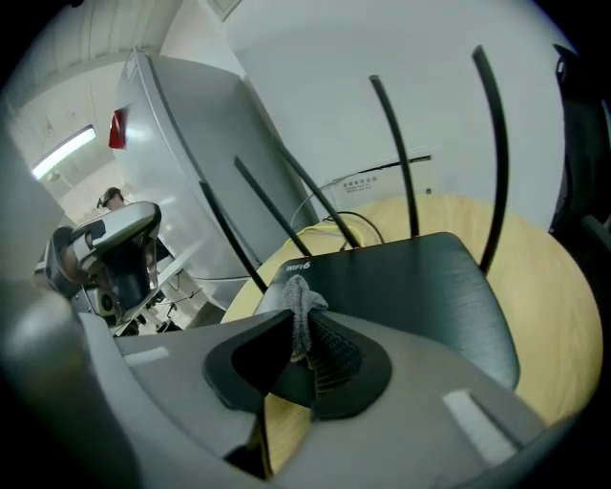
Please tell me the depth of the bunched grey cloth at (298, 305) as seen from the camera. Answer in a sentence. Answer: The bunched grey cloth at (298, 305) appears at a camera distance of 10.2 centimeters.
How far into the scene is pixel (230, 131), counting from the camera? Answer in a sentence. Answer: From the lens, pixel (230, 131) is about 36.9 centimeters away.
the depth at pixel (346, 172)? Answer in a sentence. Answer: The camera depth at pixel (346, 172) is 37.9 centimeters.
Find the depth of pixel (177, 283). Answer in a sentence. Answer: In camera coordinates, pixel (177, 283) has a depth of 136.9 centimeters.
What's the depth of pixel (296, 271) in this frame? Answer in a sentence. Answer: The camera is separated from pixel (296, 271) by 19.0 centimeters.
